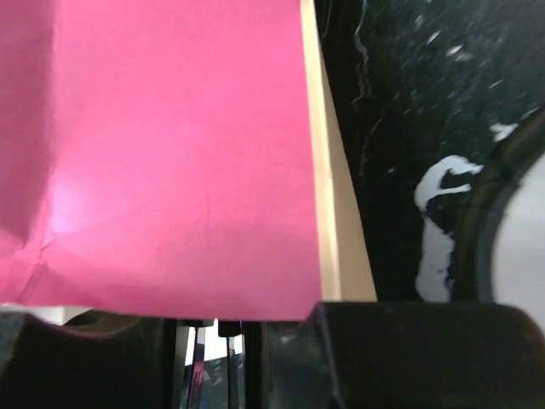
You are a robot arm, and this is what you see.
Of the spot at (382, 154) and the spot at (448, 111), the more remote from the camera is the spot at (382, 154).
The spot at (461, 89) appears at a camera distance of 10.5 cm.
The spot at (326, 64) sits 14.3 cm from the camera.
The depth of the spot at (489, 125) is 10.0 cm.
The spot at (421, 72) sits 11.3 cm from the camera.
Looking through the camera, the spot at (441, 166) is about 11.2 cm away.
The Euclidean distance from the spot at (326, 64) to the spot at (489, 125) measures 6.4 cm.
